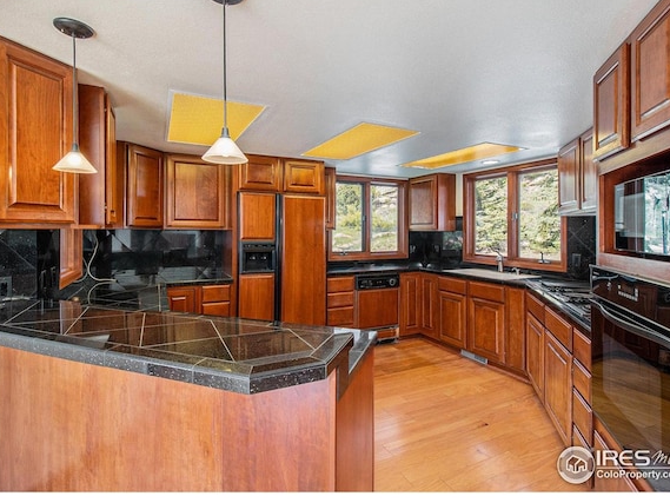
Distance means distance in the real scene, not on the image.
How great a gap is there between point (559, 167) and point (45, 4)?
350 centimetres

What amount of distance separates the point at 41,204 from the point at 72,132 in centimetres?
37

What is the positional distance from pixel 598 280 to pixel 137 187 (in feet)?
10.9

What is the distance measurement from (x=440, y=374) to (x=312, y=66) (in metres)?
2.89

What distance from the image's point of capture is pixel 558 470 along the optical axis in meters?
2.15

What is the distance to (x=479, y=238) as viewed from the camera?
460 cm

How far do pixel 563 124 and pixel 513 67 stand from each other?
1.14 m

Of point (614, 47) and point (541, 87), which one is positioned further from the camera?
point (541, 87)

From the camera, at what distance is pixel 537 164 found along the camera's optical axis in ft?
12.6

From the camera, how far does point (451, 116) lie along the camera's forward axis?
2478 millimetres

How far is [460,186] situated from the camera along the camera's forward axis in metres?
4.72

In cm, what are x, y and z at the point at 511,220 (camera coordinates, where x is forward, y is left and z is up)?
(416, -188, 33)

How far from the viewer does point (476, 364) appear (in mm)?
3827

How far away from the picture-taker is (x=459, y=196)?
187 inches

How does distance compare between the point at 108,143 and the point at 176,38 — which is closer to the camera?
the point at 176,38

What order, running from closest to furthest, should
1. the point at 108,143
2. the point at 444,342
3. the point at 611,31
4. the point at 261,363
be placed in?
the point at 261,363, the point at 611,31, the point at 108,143, the point at 444,342

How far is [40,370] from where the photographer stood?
4.46 ft

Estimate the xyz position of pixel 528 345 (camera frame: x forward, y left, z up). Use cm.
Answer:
(325, -161, -78)

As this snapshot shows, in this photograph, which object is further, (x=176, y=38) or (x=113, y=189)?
(x=113, y=189)

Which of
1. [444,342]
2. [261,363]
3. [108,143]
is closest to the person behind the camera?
[261,363]

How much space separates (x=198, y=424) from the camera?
1108 mm

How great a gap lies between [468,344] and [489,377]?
51 centimetres

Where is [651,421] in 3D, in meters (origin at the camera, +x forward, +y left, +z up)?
(1.29, -1.04, -0.56)
